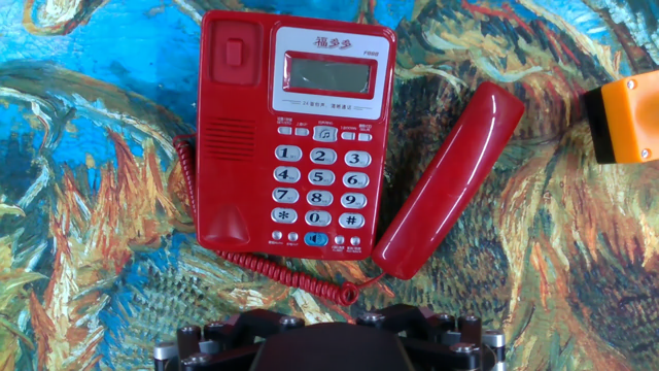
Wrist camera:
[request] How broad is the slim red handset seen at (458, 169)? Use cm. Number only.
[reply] 4.5
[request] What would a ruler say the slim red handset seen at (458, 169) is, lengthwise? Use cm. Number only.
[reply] 19.1
